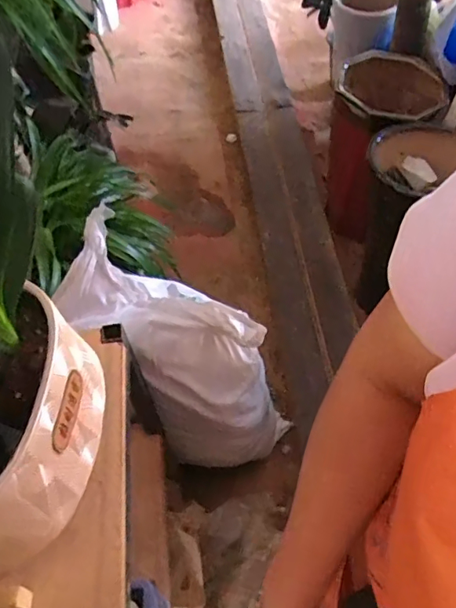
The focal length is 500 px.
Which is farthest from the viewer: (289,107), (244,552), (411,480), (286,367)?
(289,107)

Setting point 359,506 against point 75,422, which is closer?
point 359,506

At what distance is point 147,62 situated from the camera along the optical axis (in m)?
2.714

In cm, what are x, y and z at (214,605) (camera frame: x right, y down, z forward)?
(-2.9, 69.5, 109.7)

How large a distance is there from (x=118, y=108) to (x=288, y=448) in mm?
2007

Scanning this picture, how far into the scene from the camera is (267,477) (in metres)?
1.444

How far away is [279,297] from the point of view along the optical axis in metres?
1.868

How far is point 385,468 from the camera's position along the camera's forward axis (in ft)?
1.243

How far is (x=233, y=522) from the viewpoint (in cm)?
115.4

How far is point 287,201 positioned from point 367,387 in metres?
1.766

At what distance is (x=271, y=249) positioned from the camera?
2017 mm

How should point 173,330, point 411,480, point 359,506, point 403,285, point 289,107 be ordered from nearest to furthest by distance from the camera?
point 411,480 < point 403,285 < point 359,506 < point 173,330 < point 289,107

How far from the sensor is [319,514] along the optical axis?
39.8 cm

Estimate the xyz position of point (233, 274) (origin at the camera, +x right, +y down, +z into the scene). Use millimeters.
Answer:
(31, -105, 1950)

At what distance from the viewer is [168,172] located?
214.8 cm

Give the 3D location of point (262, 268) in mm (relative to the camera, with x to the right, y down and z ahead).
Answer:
(144, -130, 1949)

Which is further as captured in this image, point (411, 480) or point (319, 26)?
point (319, 26)

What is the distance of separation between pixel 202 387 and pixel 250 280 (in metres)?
1.019

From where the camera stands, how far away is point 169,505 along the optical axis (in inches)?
48.63

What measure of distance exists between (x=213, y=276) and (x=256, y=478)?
804 millimetres

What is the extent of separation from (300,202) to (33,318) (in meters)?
1.613

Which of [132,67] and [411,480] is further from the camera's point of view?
[132,67]

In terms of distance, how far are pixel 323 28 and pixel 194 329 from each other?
2.286 m
